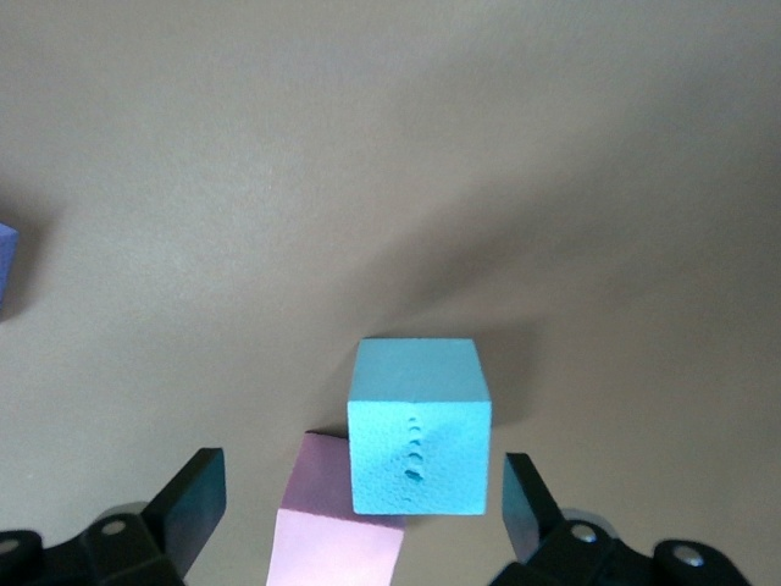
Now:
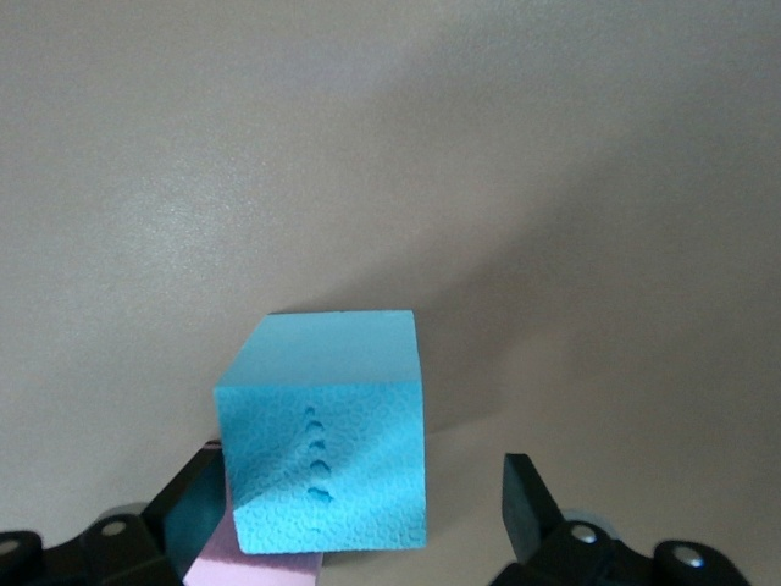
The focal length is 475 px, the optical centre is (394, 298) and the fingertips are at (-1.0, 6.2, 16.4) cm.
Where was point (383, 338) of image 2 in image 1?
[456, 365]
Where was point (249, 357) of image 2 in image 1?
[363, 376]
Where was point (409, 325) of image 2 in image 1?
[472, 353]
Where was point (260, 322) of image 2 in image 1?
[360, 345]
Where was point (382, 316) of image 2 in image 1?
[451, 344]
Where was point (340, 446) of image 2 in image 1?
[431, 443]
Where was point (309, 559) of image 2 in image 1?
[398, 519]
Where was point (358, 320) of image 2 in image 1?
[434, 347]
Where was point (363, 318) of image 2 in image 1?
[436, 344]
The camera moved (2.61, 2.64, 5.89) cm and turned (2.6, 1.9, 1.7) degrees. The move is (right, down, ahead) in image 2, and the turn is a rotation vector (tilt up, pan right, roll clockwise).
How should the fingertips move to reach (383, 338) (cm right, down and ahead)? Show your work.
Same point in image 1: (456, 365)
Lens distortion: small
Without the rotation = (456, 365) rotated by (-2.6, -1.9, -1.7) degrees = (443, 385)
Shift in x = 443 - 383 = 60 px
Pixels from centre = 443 - 394 = 49 px
Depth = (focal length * move right - pixels from centre * move ahead) / shift = (475 * 2.61 - 49 * 5.89) / 60 = (1239.75 - 288.61) / 60 = 951.14 / 60 = 15.9 cm
Right of the camera = (x - centre x) * depth / focal length = (383 - 394) * 15.9 / 475 = -0.4 cm
Down from the camera = (y - centre y) * depth / focal length = (338 - 298) * 15.9 / 475 = 1.3 cm
From the fingertips = (right, down, depth) - fingertips = (-0.4, 1.3, 15.9) - (-1.0, 6.2, 16.4) = (0.6, -4.9, -0.5) cm
Would the fingertips close on that exact spot? no
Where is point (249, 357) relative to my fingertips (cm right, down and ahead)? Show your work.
Same point in image 1: (363, 376)
Lens distortion: small
Without the rotation = (363, 376) rotated by (-2.6, -1.9, -1.7) degrees = (349, 400)
Shift in x = 349 - 249 = 100 px
Pixels from centre = 349 - 394 = -45 px
Depth = (focal length * move right - pixels from centre * move ahead) / shift = (475 * 2.61 - (-45) * 5.89) / 100 = (1239.75 - (-265.05)) / 100 = 1504.8 / 100 = 15.0 cm
Right of the camera = (x - centre x) * depth / focal length = (249 - 394) * 15.0 / 475 = -4.6 cm
Down from the camera = (y - centre y) * depth / focal length = (357 - 298) * 15.0 / 475 = 1.9 cm
From the fingertips = (right, down, depth) - fingertips = (-4.6, 1.9, 15.0) - (-1.0, 6.2, 16.4) = (-3.6, -4.3, -1.4) cm
Would the fingertips close on that exact spot? no
